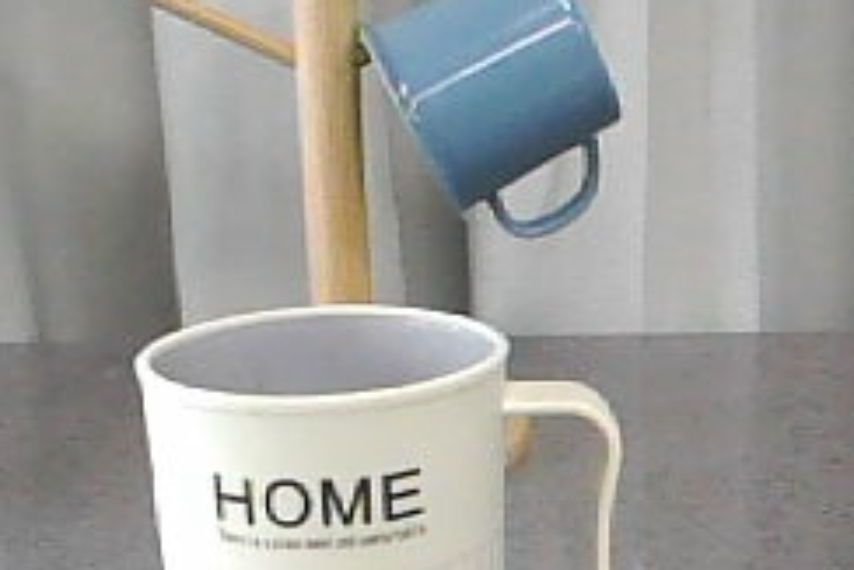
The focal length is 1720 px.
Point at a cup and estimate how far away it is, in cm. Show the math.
Location: (498, 82)
Endpoints: (426, 145), (601, 57)
Size in pixels = √((601 − 426)² + (145 − 57)²) = 196 px
Actual size ≈ 6.5 cm
Distance = focal length × actual size / size in pixels = 1720 × 6.5 / 196 = 57.0 cm
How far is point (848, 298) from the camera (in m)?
0.77
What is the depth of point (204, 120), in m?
0.75
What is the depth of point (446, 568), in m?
0.37
